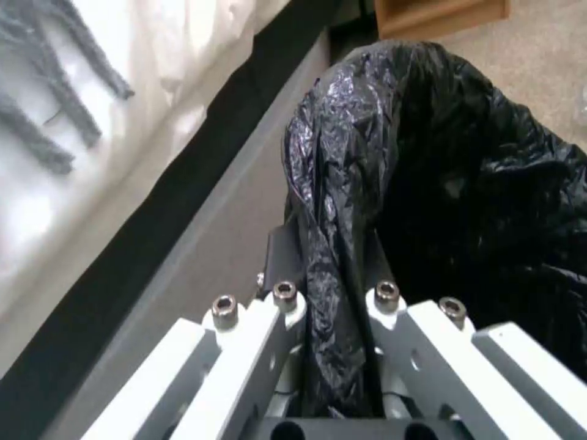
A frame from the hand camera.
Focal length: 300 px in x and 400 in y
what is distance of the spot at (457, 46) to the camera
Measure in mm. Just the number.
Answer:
928
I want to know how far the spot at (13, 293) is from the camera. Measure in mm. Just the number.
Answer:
237
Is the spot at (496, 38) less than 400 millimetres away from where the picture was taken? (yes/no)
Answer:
No.
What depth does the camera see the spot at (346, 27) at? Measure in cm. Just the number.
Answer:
139
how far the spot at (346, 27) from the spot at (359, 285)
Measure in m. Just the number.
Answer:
1.49
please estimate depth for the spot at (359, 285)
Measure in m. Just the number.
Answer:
0.10
